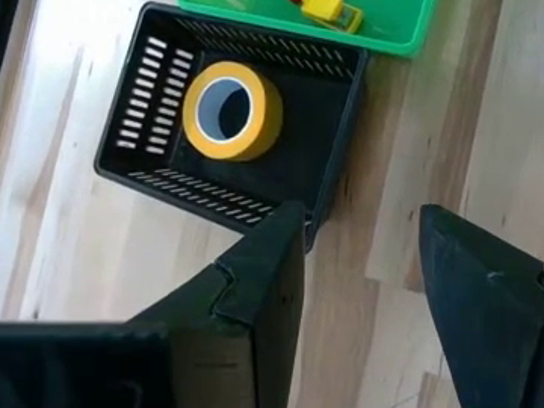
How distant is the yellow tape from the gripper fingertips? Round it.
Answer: 22 cm
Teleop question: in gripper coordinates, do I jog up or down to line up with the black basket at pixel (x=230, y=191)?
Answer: down
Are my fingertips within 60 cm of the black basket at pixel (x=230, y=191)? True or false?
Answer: true
